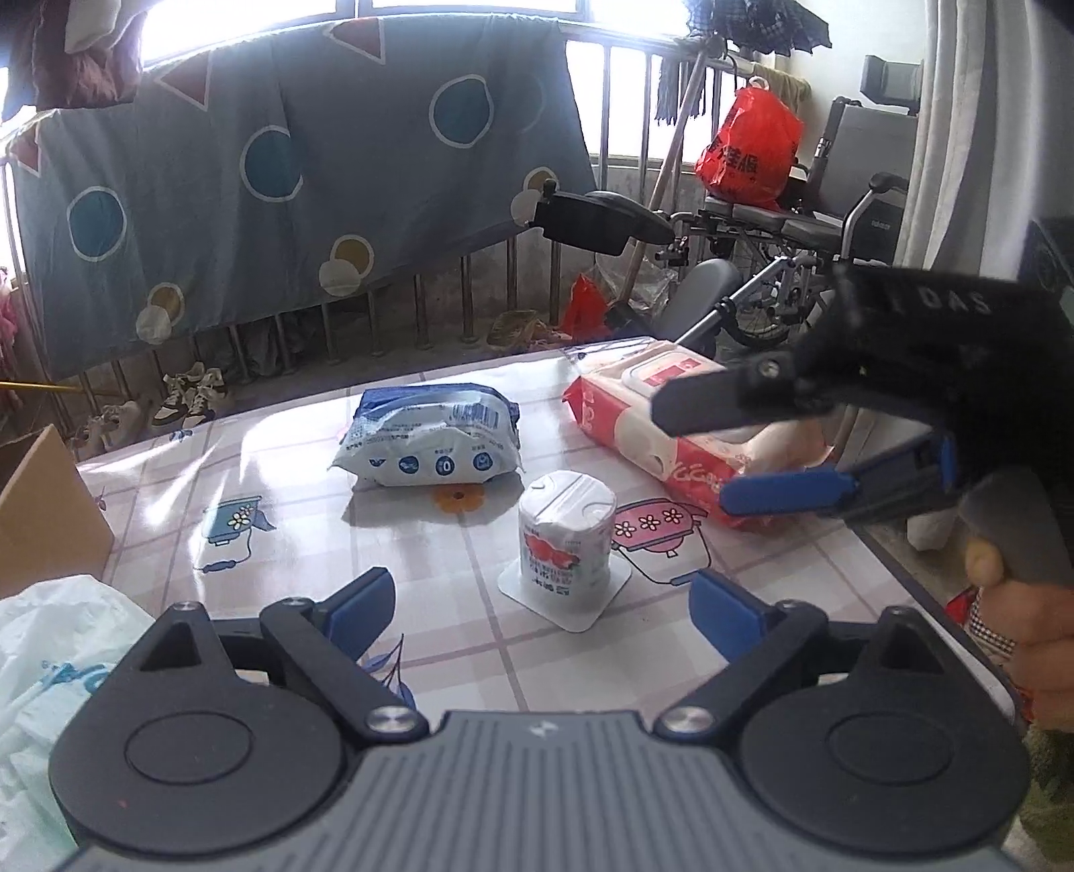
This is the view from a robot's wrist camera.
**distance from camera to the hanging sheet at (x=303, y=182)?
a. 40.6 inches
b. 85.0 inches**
a

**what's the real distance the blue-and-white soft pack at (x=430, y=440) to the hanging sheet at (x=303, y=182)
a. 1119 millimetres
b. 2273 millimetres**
a

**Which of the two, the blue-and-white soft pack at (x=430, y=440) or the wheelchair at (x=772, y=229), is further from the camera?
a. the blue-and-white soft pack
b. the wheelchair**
b

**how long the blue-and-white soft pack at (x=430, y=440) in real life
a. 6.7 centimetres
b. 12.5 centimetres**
b

